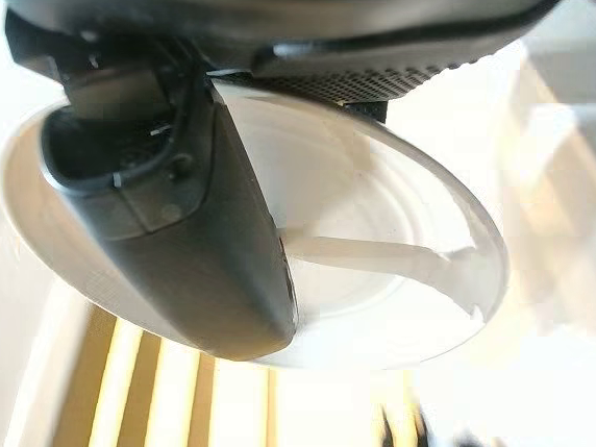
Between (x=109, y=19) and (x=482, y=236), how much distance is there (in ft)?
0.392

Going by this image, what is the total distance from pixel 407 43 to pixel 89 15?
0.051 meters

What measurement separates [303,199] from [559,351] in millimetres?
192

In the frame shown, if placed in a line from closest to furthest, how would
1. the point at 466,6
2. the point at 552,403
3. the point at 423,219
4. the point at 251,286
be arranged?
the point at 466,6 < the point at 251,286 < the point at 423,219 < the point at 552,403

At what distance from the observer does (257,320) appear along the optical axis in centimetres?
8.9

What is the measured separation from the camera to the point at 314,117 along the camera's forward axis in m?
0.085

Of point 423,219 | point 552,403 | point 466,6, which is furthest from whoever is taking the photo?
point 552,403

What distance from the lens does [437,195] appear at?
0.356 ft

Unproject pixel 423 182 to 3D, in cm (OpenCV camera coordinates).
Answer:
(4.2, -1.4, 10.9)

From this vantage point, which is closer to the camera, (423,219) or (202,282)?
(202,282)

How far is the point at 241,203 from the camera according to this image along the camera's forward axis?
67mm

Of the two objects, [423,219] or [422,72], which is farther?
[423,219]

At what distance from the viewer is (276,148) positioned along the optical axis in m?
0.109

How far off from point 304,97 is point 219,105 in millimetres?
22

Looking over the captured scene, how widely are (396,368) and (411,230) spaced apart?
0.102 meters

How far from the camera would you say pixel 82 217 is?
0.056 metres

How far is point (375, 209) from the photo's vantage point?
0.414 ft

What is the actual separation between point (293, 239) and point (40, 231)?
117 millimetres

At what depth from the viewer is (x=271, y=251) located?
0.279 ft

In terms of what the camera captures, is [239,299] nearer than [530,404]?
Yes

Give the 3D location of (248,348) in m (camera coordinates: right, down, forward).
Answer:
(-0.016, 0.041, 0.100)

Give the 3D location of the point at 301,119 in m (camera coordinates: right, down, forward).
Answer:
(0.001, -0.033, 0.101)

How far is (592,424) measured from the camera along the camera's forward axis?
164mm
